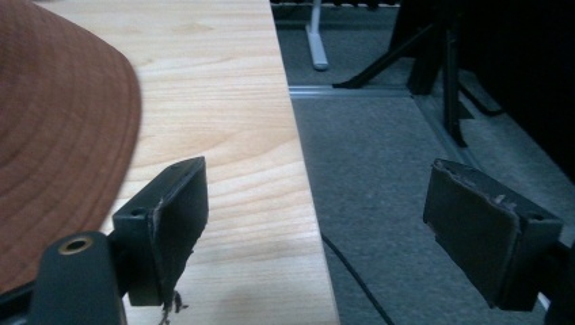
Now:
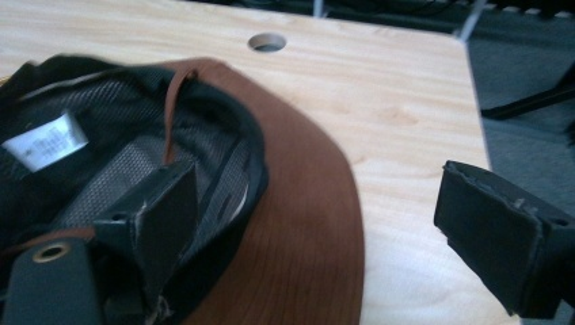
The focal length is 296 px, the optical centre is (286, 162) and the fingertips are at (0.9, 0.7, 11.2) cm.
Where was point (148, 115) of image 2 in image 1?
out of view
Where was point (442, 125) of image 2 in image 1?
[237, 27]
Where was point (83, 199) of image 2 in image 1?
out of view
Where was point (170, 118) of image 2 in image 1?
out of view
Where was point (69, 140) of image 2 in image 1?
out of view
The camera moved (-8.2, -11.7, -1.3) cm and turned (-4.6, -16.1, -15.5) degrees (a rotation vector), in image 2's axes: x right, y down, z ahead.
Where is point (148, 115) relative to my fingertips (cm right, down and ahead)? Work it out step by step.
Same point in image 1: out of view, so can't triangulate
Depth by eye ≈ 25.0 cm
Right of the camera = (x - centre x) · depth / focal length = (148 - 286) · 25.0 / 296 = -11.7 cm
Down from the camera = (y - centre y) · depth / focal length = (115 - 162) · 25.0 / 296 = -4.0 cm
Offset = (right, down, depth) - fingertips = (-11.7, -4.0, 25.0) - (0.9, 0.7, 11.2) = (-12.6, -4.7, 13.8) cm
If I closed now, would that point be between the fingertips? no
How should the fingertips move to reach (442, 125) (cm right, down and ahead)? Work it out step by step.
Same point in image 1: (237, 27)
Lens distortion: small
With the camera's turn undone = (237, 27) rotated by (4.6, 16.1, 15.5) degrees = (363, -2)
Disparity in y = -2 - 125 = -127 px
Pixels from centre = -2 - 162 = -164 px
Depth = (focal length · move down - pixels from centre · move ahead) / disparity = (296 · (-11.7) - (-164) · (-1.3)) / (-127) = (-3463.2 - 213.2) / (-127) = -3676.4 / (-127) = 28.9 cm
Right of the camera = (x - centre x) · depth / focal length = (442 - 286) · 28.9 / 296 = 15.2 cm
Down from the camera = (y - centre y) · depth / focal length = (125 - 162) · 28.9 / 296 = -3.6 cm
Offset = (right, down, depth) - fingertips = (15.2, -3.6, 28.9) - (0.9, 0.7, 11.2) = (14.3, -4.3, 17.7) cm
If I closed now, would that point be between the fingertips? no
